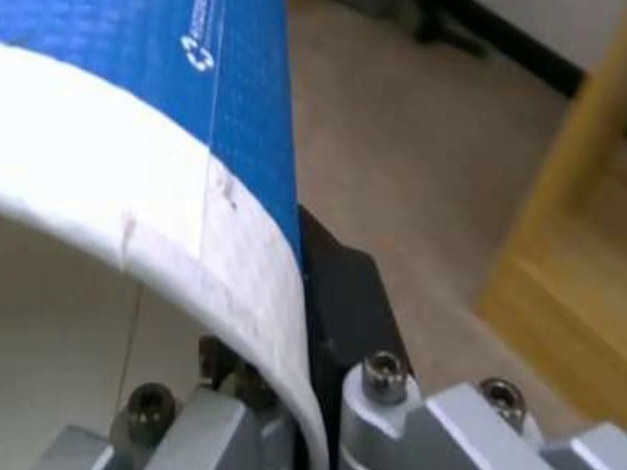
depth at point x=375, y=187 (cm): 83.0
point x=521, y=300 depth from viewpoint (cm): 66.9
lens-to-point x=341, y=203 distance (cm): 78.7
